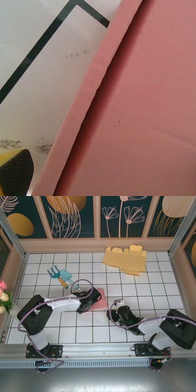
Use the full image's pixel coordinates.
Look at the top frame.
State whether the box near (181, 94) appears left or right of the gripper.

right

